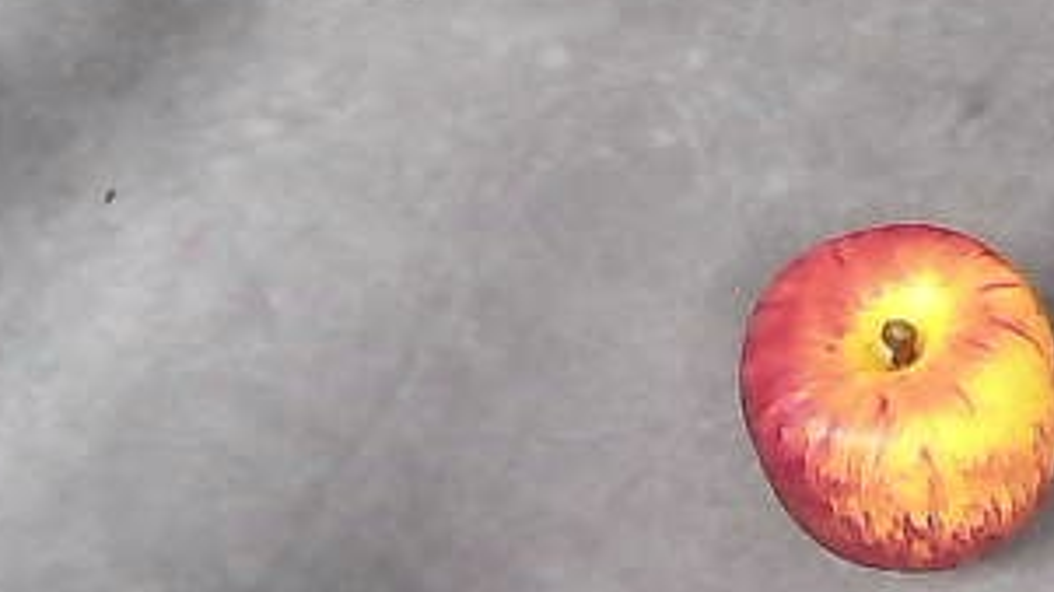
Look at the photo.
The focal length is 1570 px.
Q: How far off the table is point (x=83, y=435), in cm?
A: about 0.0 cm
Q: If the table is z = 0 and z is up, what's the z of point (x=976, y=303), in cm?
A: about 6.2 cm
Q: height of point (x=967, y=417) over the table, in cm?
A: about 6.3 cm
